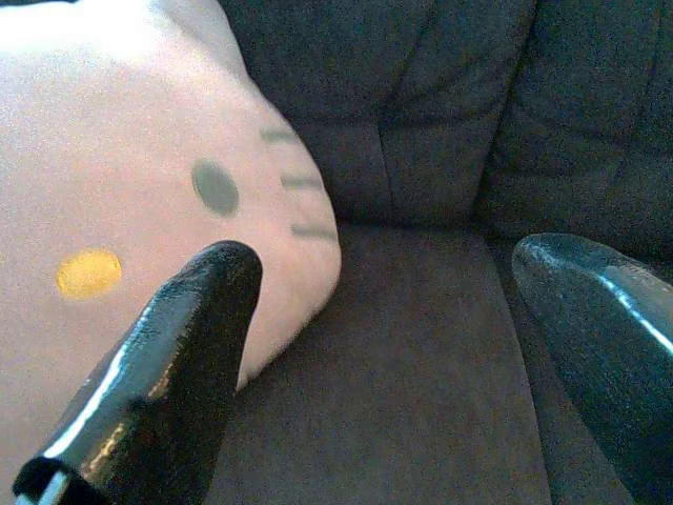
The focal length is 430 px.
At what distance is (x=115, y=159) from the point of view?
0.272 m

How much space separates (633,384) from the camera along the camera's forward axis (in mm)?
65

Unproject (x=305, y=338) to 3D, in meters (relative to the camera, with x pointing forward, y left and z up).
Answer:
(0.405, 0.029, -0.091)

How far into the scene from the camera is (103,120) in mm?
277

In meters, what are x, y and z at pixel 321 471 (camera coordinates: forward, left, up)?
(0.325, 0.011, -0.176)

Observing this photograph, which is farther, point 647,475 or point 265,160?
point 265,160

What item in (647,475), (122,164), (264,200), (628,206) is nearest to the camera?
(647,475)

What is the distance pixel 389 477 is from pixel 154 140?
306 millimetres

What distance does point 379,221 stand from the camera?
545 millimetres

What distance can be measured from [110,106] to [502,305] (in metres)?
0.427

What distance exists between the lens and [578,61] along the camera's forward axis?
0.456 m

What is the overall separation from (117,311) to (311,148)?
0.996ft

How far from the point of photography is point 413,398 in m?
0.377

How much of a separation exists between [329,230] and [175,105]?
17.3 centimetres

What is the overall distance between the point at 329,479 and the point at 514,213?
0.388 meters

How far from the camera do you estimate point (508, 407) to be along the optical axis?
0.392m

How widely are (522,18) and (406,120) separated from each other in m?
0.157

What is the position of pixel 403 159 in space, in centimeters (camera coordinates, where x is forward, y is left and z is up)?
(51.0, -8.0, 10.0)

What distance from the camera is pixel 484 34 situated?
454mm

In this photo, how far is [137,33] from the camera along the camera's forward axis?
339mm

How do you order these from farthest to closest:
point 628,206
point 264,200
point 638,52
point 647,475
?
point 628,206 → point 638,52 → point 264,200 → point 647,475

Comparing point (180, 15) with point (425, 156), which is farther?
point (425, 156)

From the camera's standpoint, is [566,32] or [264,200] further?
[566,32]
